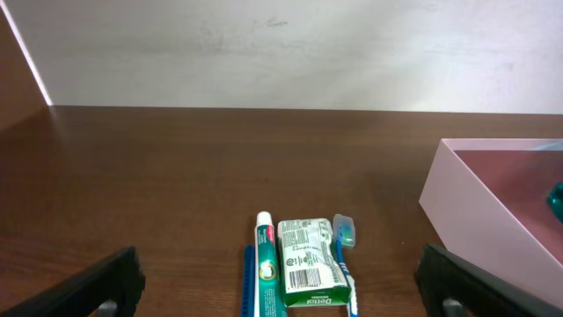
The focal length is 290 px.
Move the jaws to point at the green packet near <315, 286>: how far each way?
2.8cm to the right and 12.4cm down.
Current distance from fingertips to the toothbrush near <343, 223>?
23.9cm.
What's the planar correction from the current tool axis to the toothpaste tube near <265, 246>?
It's 1.6cm to the left and 12.9cm down in the gripper's frame.
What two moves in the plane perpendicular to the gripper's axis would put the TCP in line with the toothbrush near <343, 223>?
The in-plane displacement from the gripper axis to the toothbrush near <343, 223> amounts to 6.9cm to the right and 13.3cm down.
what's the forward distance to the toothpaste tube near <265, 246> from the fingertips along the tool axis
About 14.5cm.
